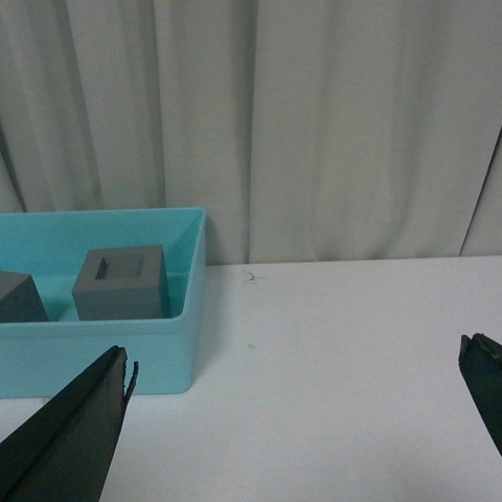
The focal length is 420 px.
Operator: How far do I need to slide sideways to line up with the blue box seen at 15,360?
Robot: Left: 0.220 metres
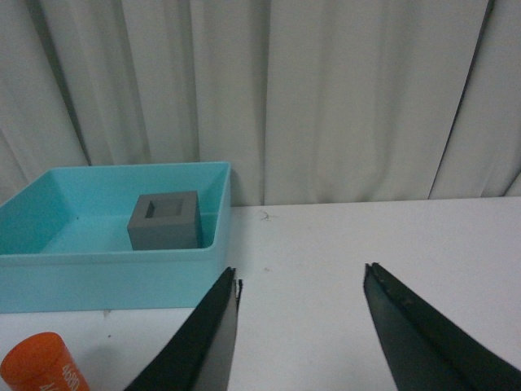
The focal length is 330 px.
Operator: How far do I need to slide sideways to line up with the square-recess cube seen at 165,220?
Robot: Left: 0.139 metres
